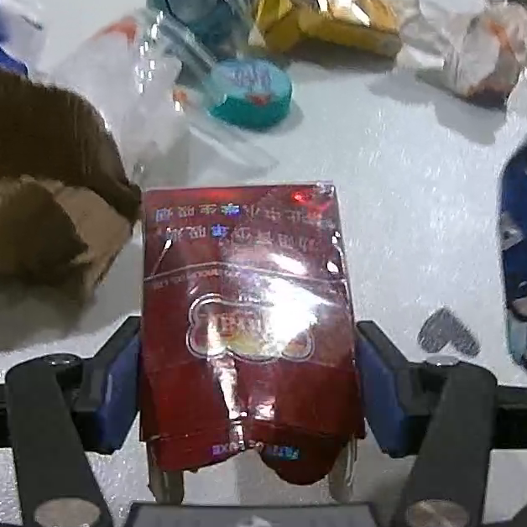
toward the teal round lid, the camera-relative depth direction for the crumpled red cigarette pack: farther
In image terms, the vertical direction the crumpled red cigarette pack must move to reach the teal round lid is up.
